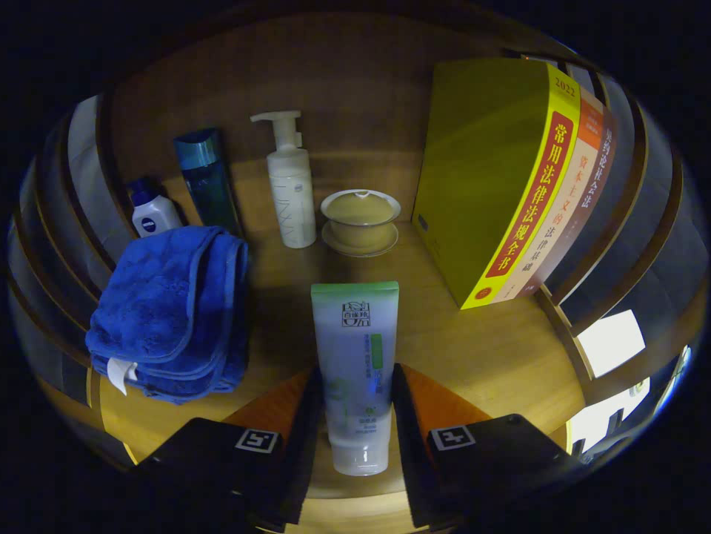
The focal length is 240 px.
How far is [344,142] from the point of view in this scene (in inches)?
10.89

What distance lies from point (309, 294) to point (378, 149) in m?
0.235

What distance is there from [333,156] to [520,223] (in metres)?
0.241

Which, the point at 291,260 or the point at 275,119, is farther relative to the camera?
the point at 291,260

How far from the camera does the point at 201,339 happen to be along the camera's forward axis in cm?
17.5

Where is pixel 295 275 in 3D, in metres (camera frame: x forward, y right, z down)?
(0.306, -0.078, 0.012)

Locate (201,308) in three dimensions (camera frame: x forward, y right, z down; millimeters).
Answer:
(190, -143, 43)

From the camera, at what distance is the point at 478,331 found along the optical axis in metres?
0.253

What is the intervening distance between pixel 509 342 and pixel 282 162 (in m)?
0.368

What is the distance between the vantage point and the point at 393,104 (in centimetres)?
23.7

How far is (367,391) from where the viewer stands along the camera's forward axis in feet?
0.384

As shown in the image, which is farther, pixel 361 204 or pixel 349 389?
pixel 361 204

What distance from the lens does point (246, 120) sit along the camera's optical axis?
22.6 cm

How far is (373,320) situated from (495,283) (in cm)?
19.6

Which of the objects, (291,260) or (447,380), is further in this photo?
(291,260)

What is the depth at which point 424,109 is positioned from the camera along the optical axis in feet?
0.797

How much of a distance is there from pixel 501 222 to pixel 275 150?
277mm

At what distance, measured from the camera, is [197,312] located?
18.6 cm

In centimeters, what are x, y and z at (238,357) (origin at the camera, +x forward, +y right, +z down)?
(20.3, -11.5, 10.0)

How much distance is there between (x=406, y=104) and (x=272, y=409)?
35.8cm

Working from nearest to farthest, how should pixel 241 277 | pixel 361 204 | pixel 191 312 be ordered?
pixel 191 312 → pixel 241 277 → pixel 361 204

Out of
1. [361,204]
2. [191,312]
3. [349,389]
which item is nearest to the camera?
[349,389]

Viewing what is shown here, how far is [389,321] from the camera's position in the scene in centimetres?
12.0
